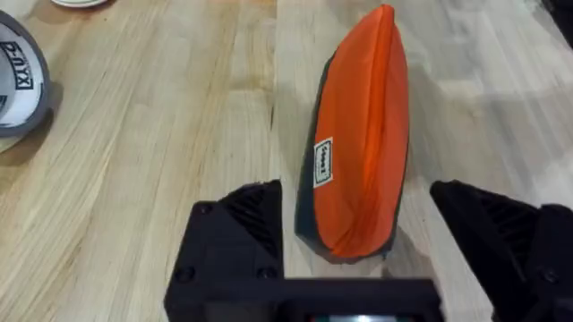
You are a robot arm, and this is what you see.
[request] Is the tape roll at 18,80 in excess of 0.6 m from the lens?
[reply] No.
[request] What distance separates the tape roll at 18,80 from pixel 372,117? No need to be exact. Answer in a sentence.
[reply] It comes to 0.29 m.
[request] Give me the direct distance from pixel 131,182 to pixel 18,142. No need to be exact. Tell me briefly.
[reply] Best guess: 0.11 m.
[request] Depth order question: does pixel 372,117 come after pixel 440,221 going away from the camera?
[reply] No.
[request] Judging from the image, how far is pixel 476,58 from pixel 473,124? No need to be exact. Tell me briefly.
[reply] Straight line: 0.11 m.
